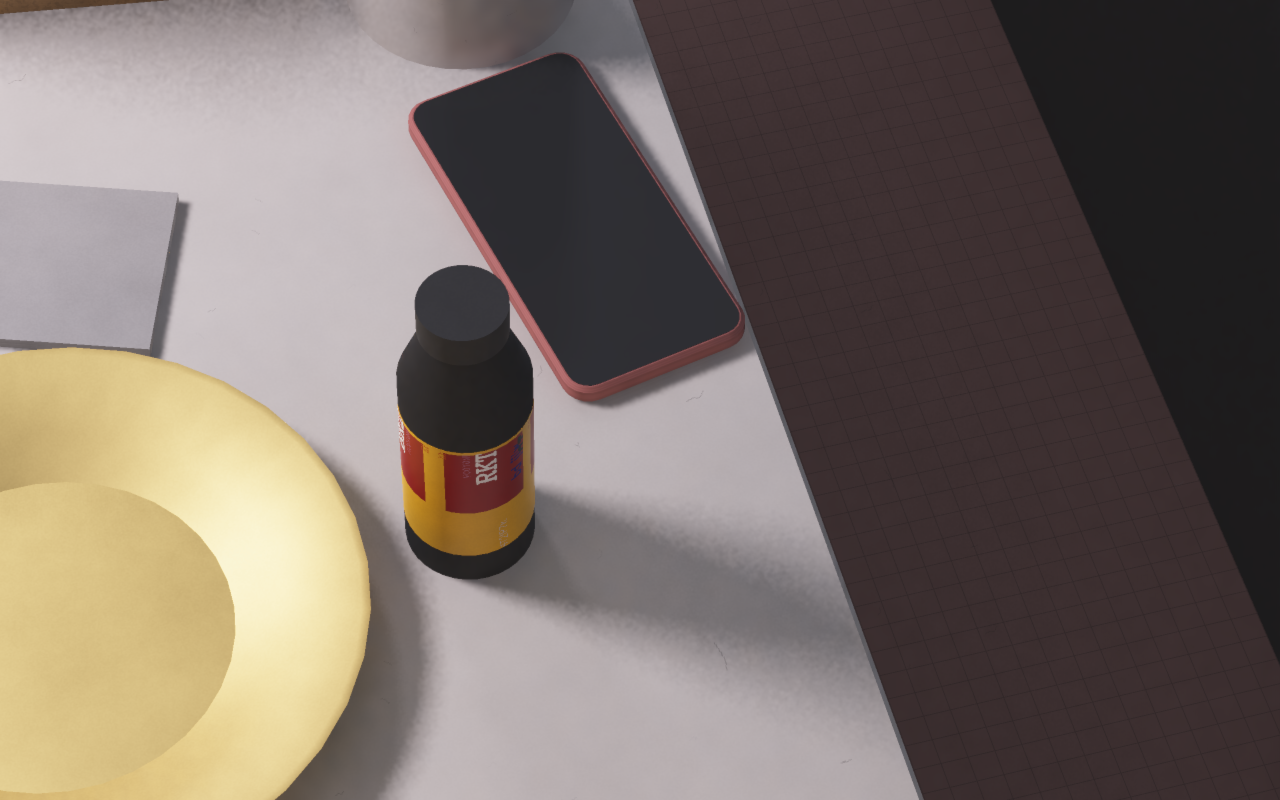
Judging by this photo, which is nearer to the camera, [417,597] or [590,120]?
[417,597]

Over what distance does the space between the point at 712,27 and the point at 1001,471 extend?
1.140 feet

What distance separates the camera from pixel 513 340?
1.232 m

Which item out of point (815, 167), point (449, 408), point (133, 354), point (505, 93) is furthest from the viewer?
point (815, 167)

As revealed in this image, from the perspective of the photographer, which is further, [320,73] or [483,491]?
[320,73]

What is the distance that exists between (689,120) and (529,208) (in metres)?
0.835

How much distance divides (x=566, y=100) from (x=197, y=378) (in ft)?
0.606

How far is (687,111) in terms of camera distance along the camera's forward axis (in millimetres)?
2217

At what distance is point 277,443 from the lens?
1.313 meters

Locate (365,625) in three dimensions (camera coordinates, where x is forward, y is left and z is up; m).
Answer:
(1.269, 0.090, -0.074)

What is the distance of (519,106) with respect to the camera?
141.4cm

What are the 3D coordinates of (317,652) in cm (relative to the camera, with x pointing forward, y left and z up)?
(126.8, 10.6, -8.3)

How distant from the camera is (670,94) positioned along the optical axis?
7.296 feet

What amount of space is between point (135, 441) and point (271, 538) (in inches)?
2.48

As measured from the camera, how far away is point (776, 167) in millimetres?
2194

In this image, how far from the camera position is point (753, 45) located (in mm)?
2246

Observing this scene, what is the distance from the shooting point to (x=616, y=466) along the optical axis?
1332mm

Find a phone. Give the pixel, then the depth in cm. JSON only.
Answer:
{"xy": [576, 226], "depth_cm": 138.2}
